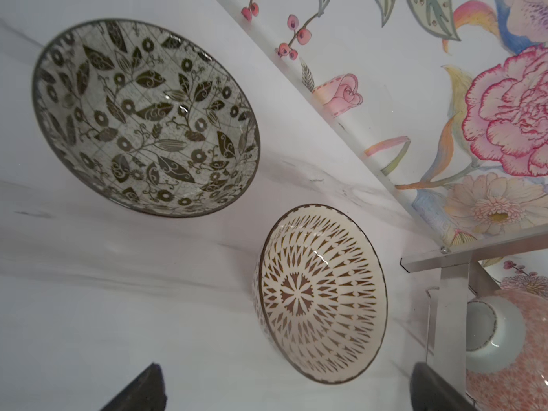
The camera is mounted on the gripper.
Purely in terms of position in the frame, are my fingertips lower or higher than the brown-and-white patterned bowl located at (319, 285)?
lower

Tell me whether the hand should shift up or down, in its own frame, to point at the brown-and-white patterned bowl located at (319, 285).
down

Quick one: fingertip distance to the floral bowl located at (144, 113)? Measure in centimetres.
19.0cm

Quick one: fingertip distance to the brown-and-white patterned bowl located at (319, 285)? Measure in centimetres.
14.2cm

